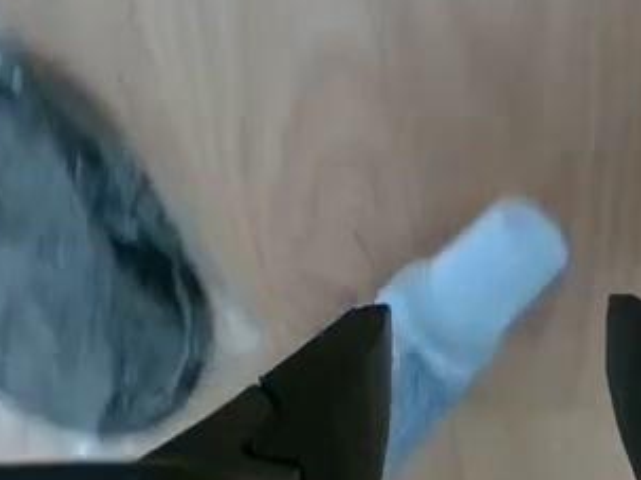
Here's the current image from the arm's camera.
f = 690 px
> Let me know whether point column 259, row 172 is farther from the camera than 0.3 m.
nope
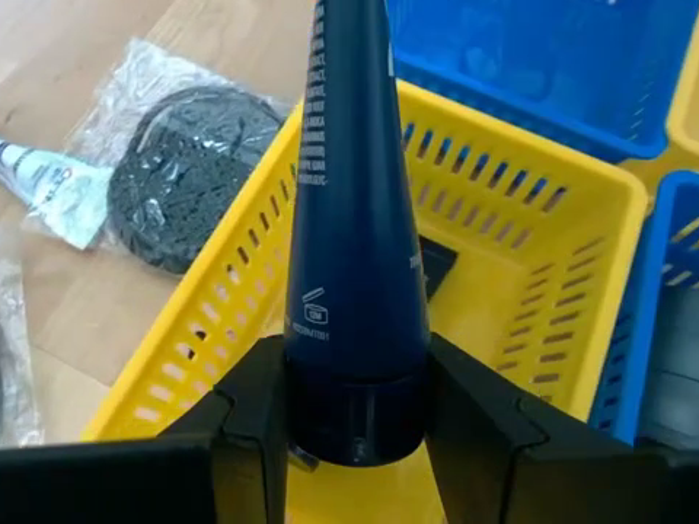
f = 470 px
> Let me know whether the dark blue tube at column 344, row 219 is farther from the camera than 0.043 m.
yep
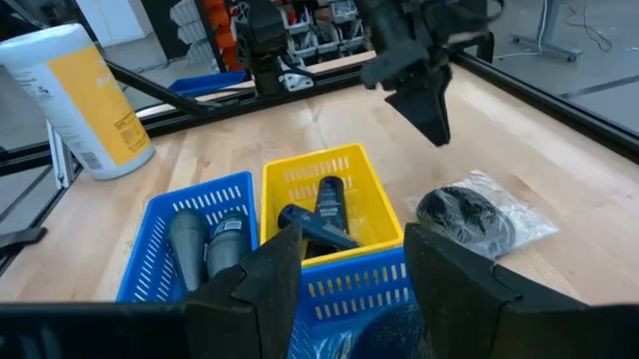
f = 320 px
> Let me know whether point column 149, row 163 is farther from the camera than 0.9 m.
nope
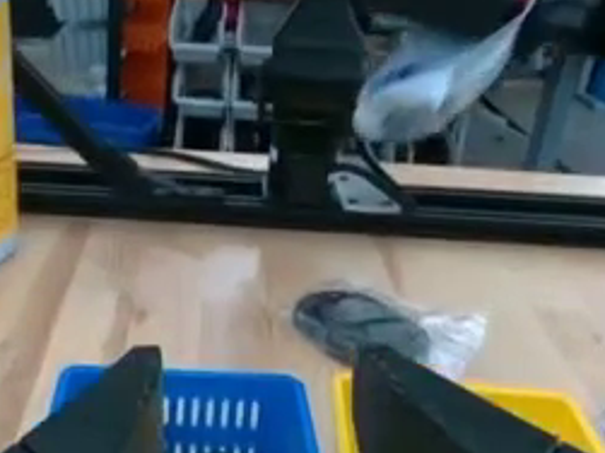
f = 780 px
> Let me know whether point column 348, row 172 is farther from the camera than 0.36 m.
yep
